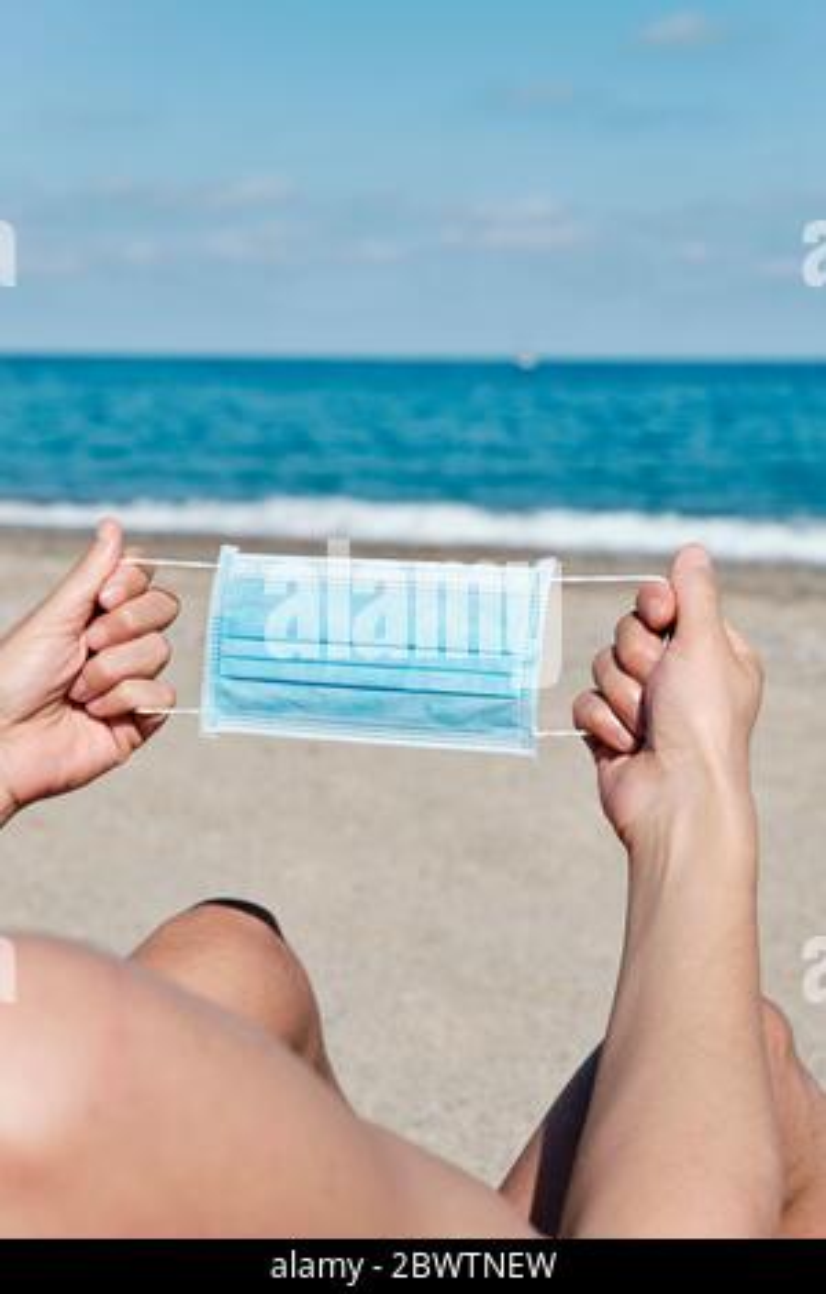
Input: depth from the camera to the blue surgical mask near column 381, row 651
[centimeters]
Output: About 158 cm from the camera.
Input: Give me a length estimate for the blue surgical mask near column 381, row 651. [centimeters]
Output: About 17 cm.
